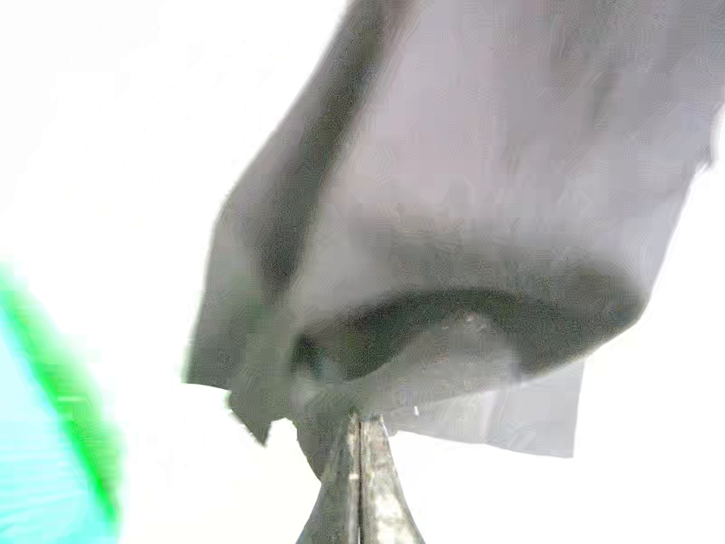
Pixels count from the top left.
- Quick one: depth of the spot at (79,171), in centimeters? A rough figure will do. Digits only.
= 28
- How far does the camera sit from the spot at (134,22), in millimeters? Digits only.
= 290
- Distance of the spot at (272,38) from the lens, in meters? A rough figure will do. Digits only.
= 0.27
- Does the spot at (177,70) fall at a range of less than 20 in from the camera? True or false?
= True
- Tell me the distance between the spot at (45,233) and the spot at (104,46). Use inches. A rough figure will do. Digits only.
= 7
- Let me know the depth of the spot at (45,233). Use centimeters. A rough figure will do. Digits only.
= 27
